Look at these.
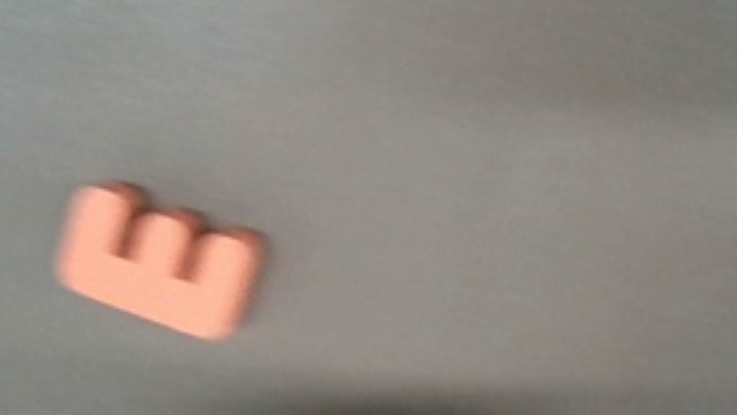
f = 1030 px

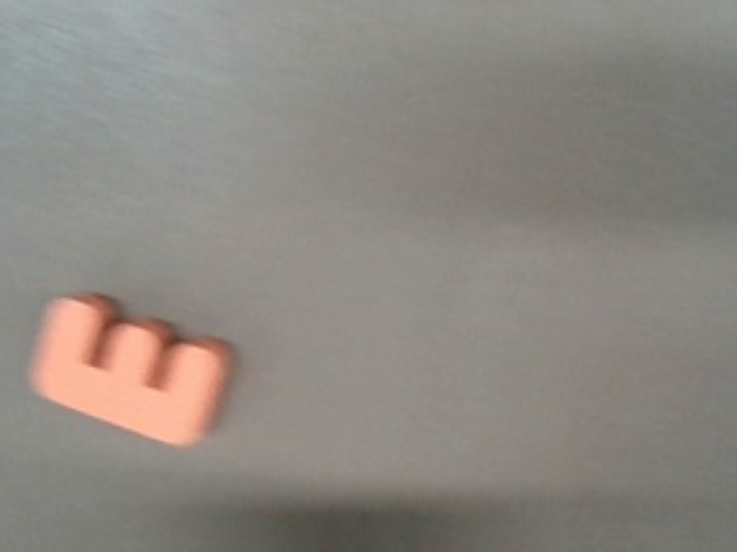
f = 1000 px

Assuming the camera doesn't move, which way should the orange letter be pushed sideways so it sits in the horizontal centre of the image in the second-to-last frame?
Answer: right
